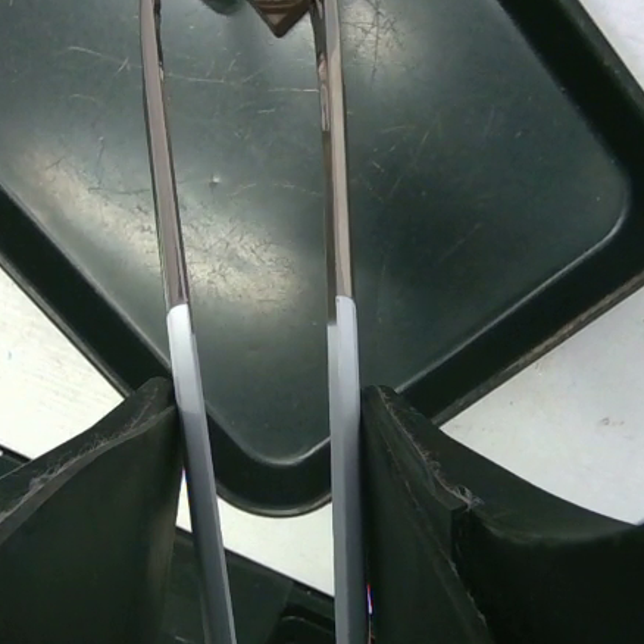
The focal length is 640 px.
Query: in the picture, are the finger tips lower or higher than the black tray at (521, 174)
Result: lower
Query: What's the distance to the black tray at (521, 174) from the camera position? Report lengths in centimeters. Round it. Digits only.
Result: 26
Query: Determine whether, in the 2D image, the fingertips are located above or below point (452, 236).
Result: below
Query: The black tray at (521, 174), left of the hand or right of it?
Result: right
